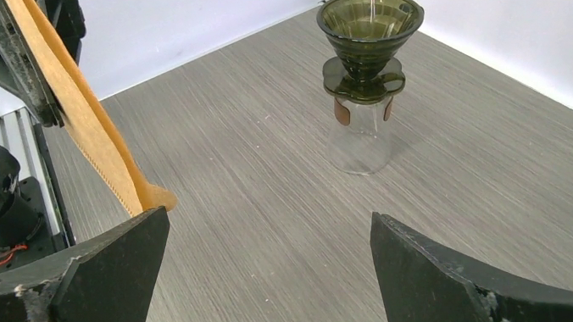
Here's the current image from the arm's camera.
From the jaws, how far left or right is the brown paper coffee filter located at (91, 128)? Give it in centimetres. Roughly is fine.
From here, 7 cm left.

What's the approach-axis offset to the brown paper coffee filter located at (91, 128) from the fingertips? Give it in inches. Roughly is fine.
1 in from the fingertips.

